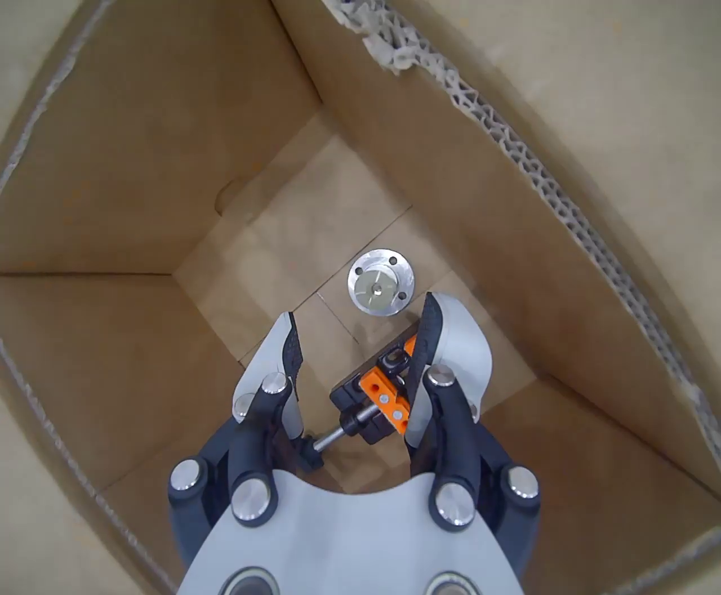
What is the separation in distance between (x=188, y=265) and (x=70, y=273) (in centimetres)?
9.2

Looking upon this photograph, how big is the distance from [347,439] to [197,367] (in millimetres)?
154

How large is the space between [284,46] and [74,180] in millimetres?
146

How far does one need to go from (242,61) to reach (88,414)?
0.23 metres

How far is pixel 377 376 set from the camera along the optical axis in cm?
20.3

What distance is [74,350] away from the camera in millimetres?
170

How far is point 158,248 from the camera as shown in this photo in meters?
0.24

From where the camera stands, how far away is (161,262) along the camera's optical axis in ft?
0.83

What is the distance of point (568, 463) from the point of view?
0.15m

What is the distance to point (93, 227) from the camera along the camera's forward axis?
17.3cm

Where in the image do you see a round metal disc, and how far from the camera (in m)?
(381, 288), 0.226 m

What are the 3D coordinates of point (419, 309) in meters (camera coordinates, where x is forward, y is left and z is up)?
(0.238, -0.056, -0.008)

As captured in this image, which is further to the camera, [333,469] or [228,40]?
[333,469]

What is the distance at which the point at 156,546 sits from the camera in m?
0.14

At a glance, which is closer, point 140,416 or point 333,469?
point 140,416

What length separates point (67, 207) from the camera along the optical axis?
0.15 metres

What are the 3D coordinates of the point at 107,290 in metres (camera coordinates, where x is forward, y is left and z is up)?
(0.214, 0.199, 0.010)

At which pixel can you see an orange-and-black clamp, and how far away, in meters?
(378, 394), 0.202 meters

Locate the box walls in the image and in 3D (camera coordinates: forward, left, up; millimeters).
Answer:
(111,168), at (151, 142, 79)
